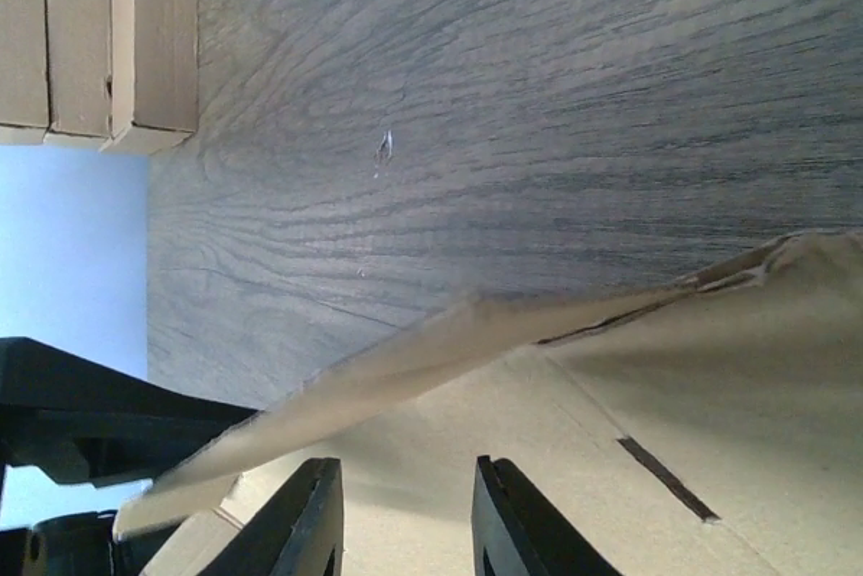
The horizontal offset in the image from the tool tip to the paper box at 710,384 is 3 inches right.
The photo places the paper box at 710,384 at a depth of 5 inches.
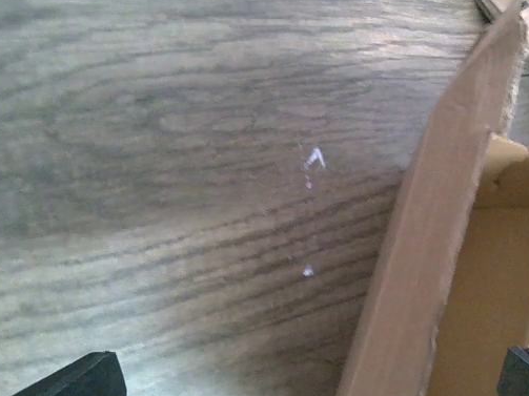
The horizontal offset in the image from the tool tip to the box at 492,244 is 4 inches right.
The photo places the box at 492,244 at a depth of 9 inches.
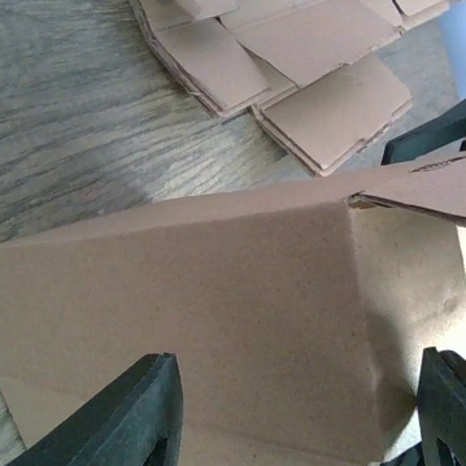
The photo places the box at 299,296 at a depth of 4 inches.
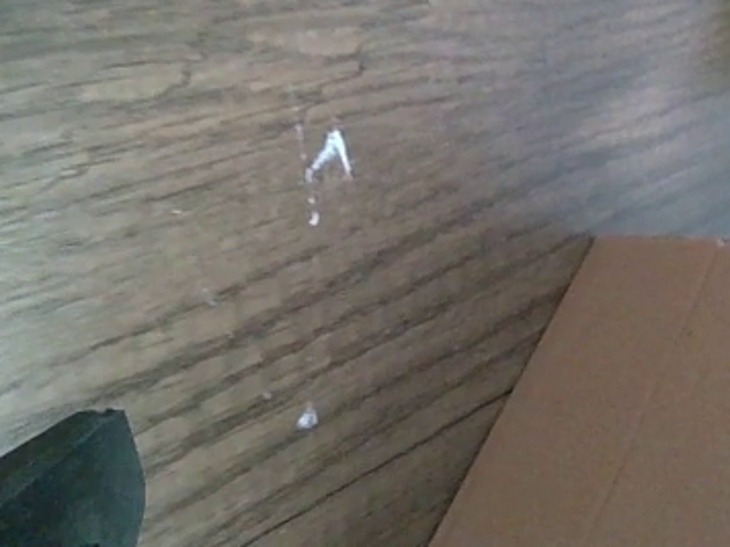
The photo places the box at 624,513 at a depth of 7 inches.
